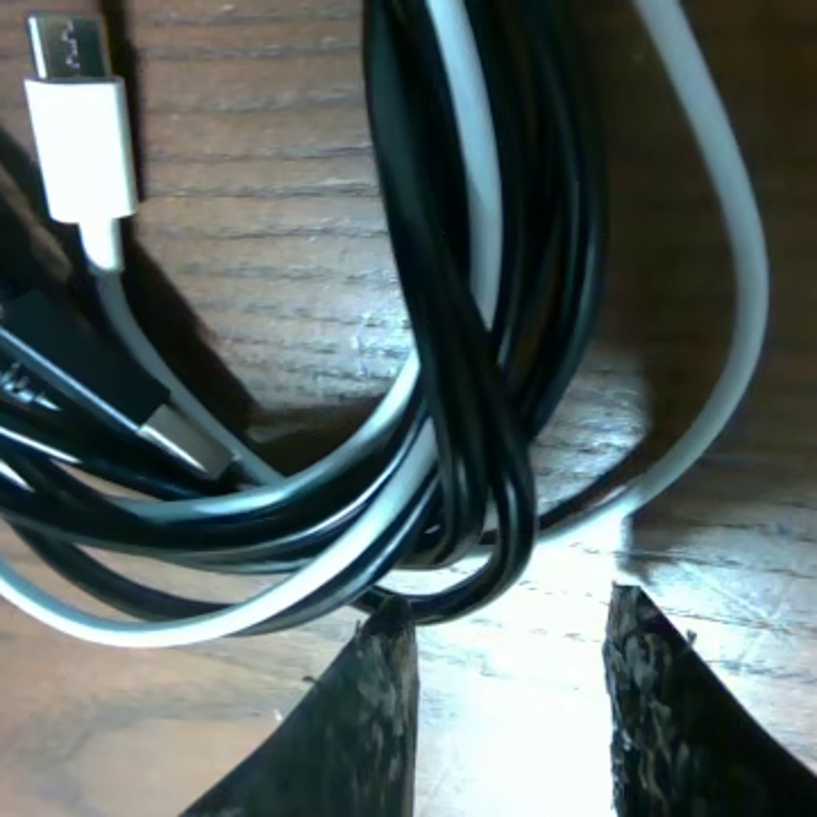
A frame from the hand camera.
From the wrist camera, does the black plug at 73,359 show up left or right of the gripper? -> left
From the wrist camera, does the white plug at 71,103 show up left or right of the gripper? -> left
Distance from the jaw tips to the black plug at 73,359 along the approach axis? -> 0.8 inches from the fingertips.
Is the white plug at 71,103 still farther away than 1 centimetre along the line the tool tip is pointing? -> Yes
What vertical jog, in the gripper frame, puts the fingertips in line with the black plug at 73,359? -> The gripper should go 1.4 inches up.
